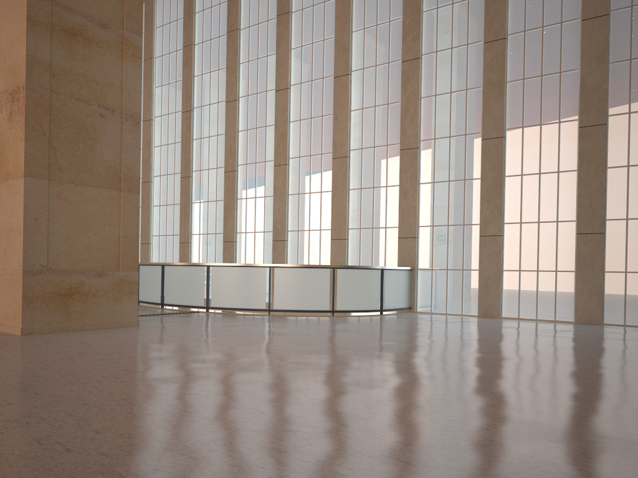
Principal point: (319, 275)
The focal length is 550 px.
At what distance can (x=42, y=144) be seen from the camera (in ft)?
41.0

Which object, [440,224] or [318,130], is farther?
[318,130]

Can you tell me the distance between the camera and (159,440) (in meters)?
4.91

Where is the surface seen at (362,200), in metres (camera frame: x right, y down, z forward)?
(1.84, -3.12, 23.12)

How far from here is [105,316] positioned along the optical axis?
13.9 metres

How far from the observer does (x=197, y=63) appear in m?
29.1

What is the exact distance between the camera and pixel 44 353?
32.0ft

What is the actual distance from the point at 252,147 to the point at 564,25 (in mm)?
14335

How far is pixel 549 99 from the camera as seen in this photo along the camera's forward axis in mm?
18810

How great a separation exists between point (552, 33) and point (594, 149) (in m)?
4.35

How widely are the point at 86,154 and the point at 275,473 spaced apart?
37.9ft

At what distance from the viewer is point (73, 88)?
13099 mm

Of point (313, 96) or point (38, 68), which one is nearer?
point (38, 68)

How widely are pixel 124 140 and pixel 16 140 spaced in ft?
8.48

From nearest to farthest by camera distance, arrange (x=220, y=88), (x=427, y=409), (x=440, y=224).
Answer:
(x=427, y=409)
(x=440, y=224)
(x=220, y=88)

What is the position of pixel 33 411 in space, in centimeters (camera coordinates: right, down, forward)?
(-303, 144, 584)

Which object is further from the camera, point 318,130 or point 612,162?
point 318,130

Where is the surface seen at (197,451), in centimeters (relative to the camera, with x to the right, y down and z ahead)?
(-103, 149, 464)

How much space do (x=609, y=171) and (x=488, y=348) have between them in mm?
9747

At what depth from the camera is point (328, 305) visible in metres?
18.9

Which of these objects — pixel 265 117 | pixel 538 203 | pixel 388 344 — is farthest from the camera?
pixel 265 117

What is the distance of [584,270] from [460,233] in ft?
14.8

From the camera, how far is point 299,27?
2516 centimetres
